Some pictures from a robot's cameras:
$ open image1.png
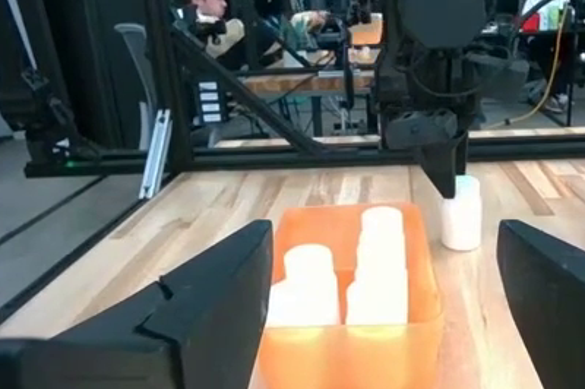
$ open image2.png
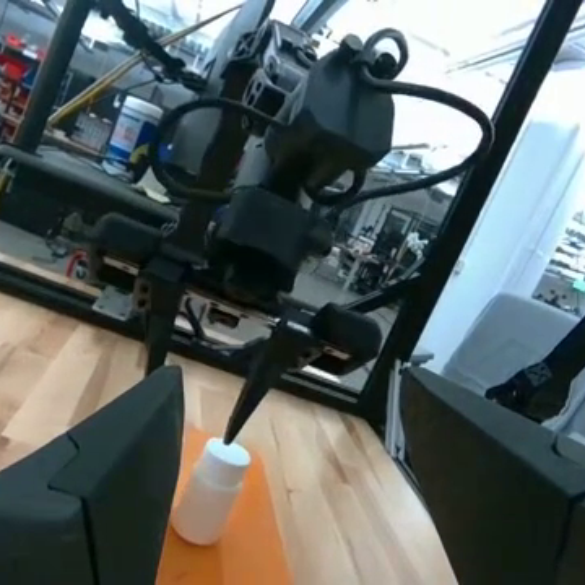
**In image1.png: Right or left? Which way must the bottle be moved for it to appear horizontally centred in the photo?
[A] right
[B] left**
[B]

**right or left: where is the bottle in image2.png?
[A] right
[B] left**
[B]

